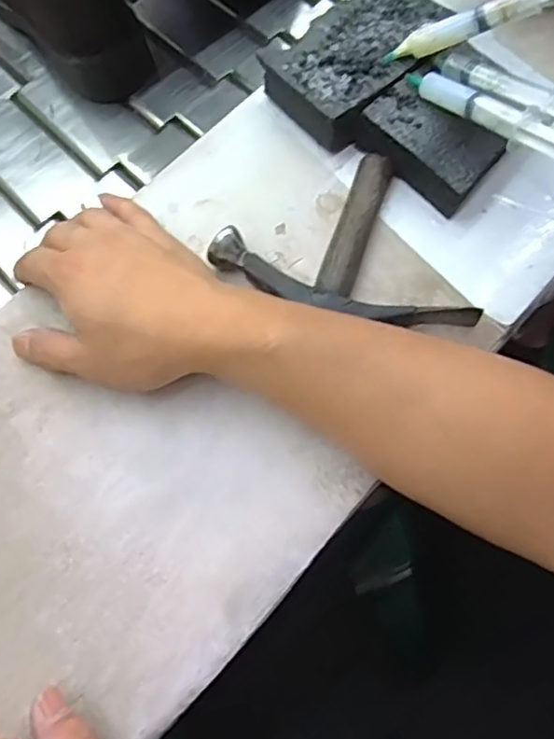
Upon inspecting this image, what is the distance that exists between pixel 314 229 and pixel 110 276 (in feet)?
0.475

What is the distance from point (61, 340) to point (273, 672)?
32.2cm

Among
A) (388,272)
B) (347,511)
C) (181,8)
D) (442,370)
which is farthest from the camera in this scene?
(181,8)

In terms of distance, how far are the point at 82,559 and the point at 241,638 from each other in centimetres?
10.0

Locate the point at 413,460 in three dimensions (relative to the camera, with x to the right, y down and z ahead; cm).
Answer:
(7.1, 4.6, 32.1)

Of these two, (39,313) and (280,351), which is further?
(39,313)

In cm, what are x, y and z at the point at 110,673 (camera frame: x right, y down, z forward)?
(-8.8, 16.0, 33.9)

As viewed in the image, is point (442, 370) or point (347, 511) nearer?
point (442, 370)

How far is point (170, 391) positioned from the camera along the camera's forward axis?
0.376 m

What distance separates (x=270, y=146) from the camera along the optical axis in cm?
43.4

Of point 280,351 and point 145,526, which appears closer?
point 280,351

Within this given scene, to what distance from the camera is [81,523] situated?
367 millimetres

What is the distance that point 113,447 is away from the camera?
375mm

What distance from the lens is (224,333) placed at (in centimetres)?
32.2

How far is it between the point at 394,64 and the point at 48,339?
0.292m

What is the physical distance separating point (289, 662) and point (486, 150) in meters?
0.421

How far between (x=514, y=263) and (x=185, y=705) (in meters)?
0.328

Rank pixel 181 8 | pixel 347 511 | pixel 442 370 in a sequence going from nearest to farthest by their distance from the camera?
pixel 442 370, pixel 347 511, pixel 181 8

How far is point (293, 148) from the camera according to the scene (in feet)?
1.419

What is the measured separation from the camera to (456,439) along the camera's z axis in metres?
0.308

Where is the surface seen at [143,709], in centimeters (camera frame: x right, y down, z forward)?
(-6.9, 17.6, 33.4)

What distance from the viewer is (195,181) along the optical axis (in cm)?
42.8

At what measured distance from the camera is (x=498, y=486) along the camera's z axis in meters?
0.309
